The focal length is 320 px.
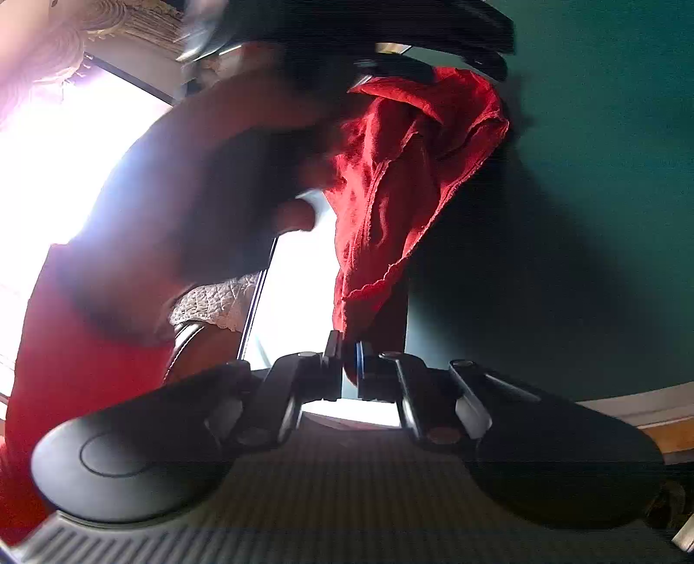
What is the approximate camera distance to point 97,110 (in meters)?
1.580

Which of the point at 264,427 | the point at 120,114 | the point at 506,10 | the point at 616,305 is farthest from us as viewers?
the point at 120,114

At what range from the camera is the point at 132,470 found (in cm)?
3.9

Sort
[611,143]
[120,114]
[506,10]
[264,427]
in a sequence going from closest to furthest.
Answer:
1. [264,427]
2. [611,143]
3. [506,10]
4. [120,114]

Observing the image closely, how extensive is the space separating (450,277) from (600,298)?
130mm

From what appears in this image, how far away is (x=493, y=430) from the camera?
0.180 ft

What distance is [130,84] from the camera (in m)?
1.729

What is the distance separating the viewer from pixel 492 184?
0.875 feet

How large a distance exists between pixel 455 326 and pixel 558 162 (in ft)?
0.535

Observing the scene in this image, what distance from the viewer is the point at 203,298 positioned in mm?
934

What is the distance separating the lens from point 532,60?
0.903 feet

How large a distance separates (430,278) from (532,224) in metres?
0.103

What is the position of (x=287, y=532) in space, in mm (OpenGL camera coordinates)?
(-9, -37, -33)

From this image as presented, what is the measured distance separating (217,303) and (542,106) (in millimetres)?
874

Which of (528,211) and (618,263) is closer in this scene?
(618,263)

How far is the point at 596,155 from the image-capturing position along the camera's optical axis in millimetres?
191

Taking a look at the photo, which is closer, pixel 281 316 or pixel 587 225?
pixel 587 225

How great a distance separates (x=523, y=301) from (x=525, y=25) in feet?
1.264

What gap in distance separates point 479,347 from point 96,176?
2.353 m

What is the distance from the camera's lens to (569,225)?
195 mm

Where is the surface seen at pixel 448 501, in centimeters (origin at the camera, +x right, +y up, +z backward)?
(1.5, -3.7, -3.9)

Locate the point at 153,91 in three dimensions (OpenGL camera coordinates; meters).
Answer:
(-1.504, 1.330, -1.860)

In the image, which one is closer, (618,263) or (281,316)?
(618,263)
